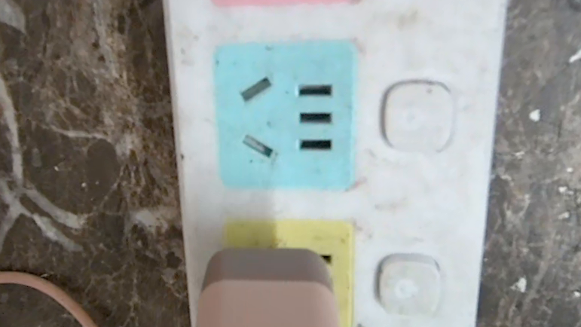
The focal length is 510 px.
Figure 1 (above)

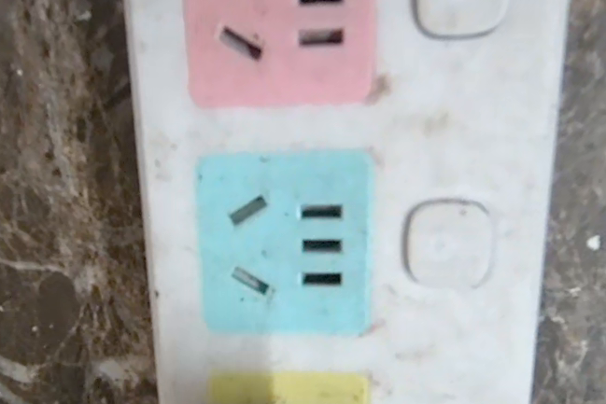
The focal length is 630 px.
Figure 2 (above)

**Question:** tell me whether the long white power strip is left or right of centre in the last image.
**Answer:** right

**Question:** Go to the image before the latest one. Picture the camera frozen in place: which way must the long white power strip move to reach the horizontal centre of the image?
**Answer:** left

